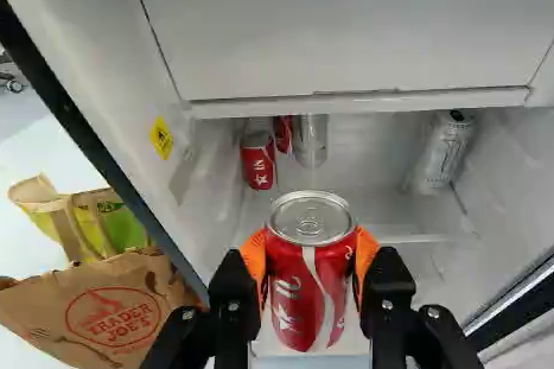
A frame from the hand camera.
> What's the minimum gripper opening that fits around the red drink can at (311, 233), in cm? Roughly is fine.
5
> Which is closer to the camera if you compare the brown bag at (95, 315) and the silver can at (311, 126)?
silver can
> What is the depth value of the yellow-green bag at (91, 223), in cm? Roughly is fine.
75
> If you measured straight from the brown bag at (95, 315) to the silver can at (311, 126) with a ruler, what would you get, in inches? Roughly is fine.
23
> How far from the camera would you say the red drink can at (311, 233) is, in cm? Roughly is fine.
16
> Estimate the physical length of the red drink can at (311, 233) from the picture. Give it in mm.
105
